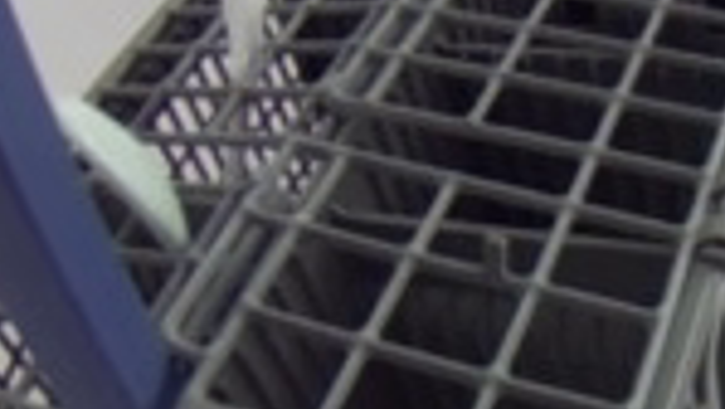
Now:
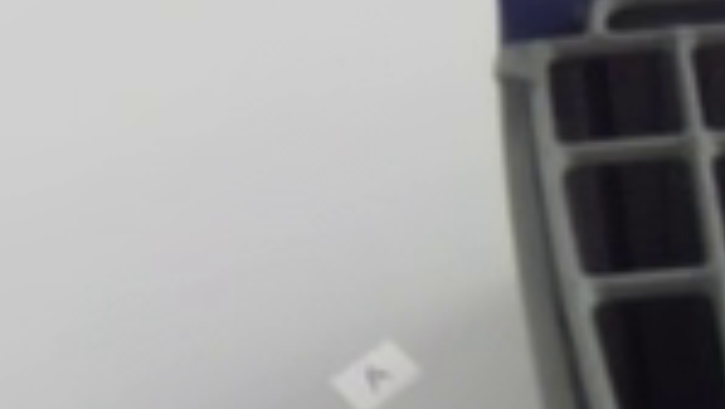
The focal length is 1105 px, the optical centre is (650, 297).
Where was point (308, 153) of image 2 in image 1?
out of view
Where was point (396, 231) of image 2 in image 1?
out of view
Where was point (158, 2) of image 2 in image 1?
out of view
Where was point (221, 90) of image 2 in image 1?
out of view
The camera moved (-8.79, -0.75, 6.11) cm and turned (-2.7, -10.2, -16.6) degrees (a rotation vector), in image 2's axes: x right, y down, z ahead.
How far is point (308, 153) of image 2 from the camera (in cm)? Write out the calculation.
Same point in image 1: out of view, so can't triangulate
Depth ~ 31.0 cm
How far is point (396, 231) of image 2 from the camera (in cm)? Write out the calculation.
Same point in image 1: out of view, so can't triangulate
Depth ~ 28.7 cm
